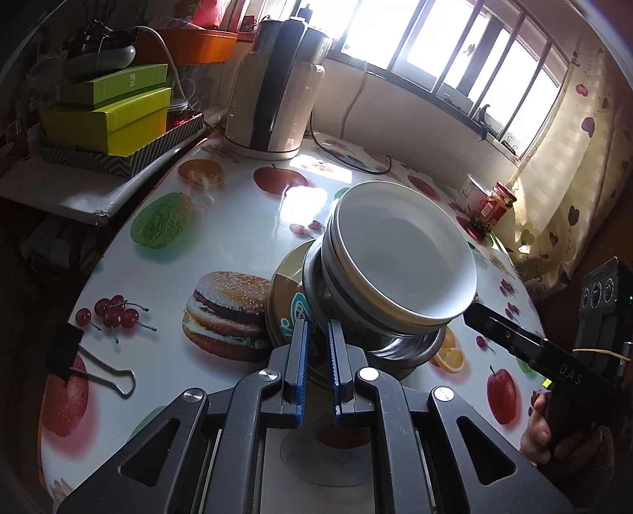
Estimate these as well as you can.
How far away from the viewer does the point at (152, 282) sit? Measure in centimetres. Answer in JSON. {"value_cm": 18.3}
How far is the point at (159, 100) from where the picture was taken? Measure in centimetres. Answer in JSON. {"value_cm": 26.5}
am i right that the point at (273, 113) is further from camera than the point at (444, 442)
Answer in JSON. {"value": true}
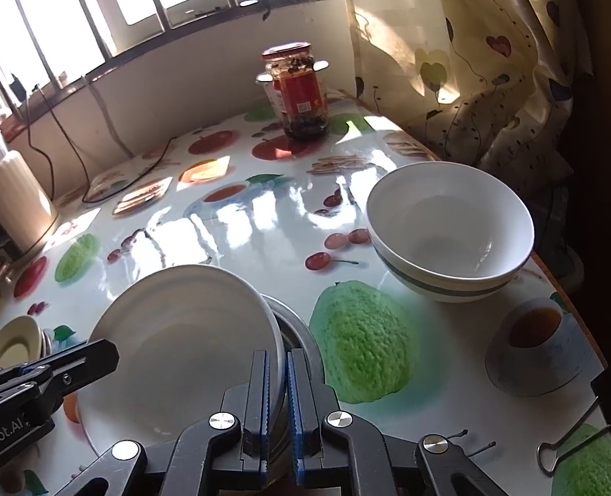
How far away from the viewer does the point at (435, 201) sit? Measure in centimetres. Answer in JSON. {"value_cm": 20.8}
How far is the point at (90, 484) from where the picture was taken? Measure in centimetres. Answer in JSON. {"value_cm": 4.1}
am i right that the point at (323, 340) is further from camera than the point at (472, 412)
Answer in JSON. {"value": true}
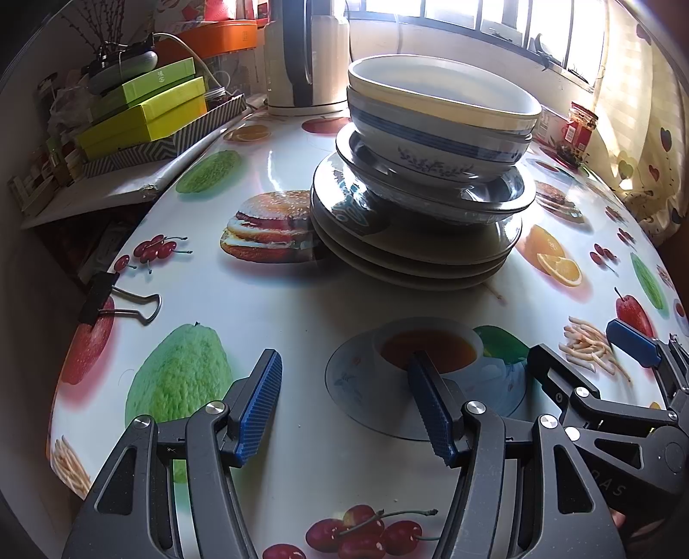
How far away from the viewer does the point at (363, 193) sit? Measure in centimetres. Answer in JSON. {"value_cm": 15.6}
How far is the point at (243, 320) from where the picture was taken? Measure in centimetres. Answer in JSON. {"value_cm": 14.0}
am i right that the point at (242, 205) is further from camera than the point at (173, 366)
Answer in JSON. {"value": true}
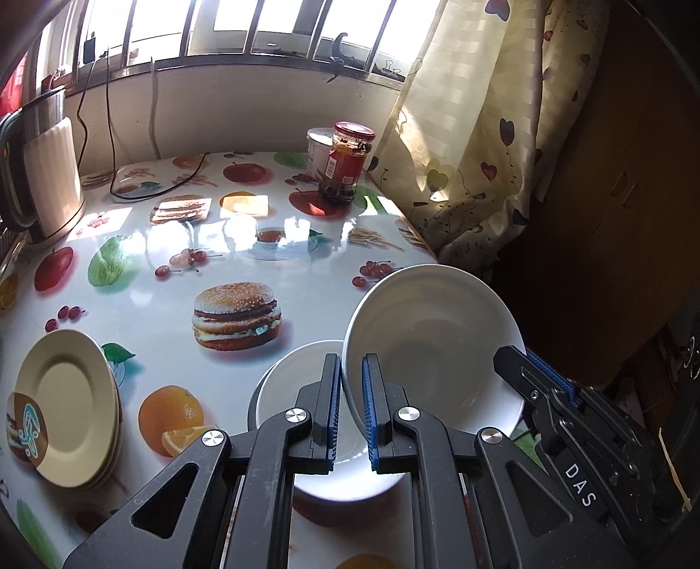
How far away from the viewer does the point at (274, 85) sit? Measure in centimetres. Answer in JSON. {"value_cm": 42.9}
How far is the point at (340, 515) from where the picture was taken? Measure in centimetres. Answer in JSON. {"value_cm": 16.5}
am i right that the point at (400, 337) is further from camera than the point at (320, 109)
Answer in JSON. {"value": false}
